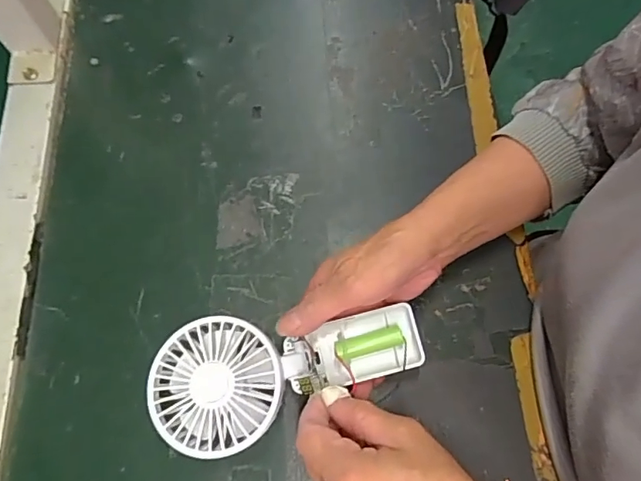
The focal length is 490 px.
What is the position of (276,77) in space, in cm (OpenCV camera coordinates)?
(-4.1, -15.3, 45.6)

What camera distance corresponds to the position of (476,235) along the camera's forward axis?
1.137 feet

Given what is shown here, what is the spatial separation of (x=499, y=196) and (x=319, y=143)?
0.168 m

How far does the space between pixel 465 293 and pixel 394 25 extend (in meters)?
0.267

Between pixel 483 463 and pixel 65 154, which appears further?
pixel 65 154

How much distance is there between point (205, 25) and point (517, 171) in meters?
0.332

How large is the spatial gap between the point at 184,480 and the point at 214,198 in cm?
21.4

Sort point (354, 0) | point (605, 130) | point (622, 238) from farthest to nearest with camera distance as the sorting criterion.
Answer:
point (354, 0) > point (605, 130) > point (622, 238)

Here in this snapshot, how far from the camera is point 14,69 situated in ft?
1.473

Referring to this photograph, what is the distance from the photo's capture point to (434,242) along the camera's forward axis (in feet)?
1.063

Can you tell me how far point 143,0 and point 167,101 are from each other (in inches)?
4.87

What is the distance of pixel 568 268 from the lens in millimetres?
312

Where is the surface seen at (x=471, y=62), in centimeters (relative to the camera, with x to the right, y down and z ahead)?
(14.4, -17.0, 45.2)

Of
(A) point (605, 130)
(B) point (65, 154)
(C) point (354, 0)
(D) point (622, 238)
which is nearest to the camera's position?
(D) point (622, 238)

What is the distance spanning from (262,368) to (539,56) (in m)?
1.290

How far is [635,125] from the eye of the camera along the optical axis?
0.995ft

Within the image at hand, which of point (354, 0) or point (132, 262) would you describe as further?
point (354, 0)

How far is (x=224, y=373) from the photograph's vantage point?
1.081ft

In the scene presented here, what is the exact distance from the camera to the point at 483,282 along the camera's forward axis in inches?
15.29

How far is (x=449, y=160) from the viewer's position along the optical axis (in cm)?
42.0

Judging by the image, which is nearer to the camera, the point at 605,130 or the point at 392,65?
the point at 605,130

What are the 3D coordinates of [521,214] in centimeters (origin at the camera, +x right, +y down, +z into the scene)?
(15.2, -2.0, 36.1)

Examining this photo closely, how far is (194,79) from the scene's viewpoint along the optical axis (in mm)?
458
